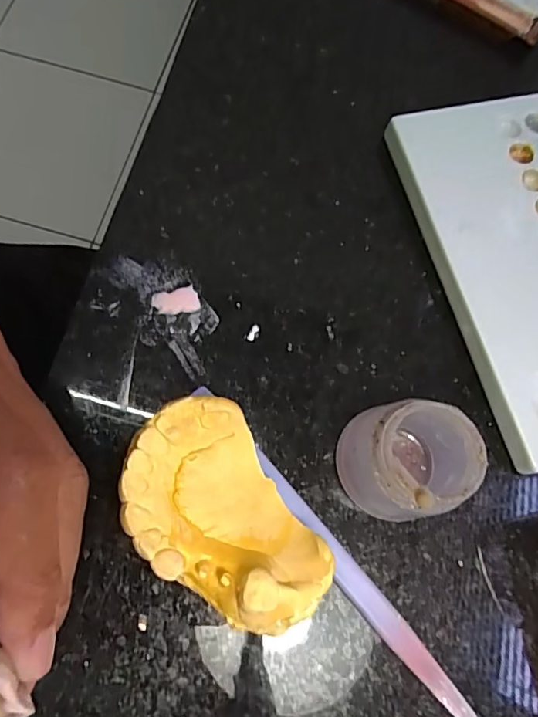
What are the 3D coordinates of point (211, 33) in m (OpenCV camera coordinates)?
(-0.028, -0.157, 0.240)

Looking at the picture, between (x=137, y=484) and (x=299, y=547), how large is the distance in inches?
2.14

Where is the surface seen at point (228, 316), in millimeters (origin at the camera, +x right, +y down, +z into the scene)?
(-17, -17, 201)

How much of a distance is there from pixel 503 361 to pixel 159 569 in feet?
0.47

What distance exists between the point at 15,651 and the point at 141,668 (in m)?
0.07

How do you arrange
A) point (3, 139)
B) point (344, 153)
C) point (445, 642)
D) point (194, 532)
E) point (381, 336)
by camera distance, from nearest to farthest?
point (194, 532) < point (445, 642) < point (381, 336) < point (344, 153) < point (3, 139)

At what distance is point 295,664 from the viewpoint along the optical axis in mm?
172

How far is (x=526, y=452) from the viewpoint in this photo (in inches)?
7.66

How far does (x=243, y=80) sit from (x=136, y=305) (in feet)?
0.39

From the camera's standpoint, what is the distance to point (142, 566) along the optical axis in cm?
17.4

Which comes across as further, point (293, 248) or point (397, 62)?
point (397, 62)

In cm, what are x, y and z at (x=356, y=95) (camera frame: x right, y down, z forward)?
(4.0, -12.4, 23.9)

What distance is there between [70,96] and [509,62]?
50.37 inches

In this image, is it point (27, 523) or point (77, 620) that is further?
point (77, 620)

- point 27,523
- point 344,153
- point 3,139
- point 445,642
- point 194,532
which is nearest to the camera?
point 27,523

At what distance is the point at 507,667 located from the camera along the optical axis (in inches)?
7.15

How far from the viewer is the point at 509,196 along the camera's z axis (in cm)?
22.2

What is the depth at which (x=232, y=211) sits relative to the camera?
21.3 centimetres

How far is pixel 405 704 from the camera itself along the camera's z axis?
17.4 centimetres

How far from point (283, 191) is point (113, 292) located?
0.09 meters

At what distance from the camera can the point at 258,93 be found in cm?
22.9

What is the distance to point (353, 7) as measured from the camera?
252 mm

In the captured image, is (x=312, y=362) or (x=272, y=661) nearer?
(x=272, y=661)
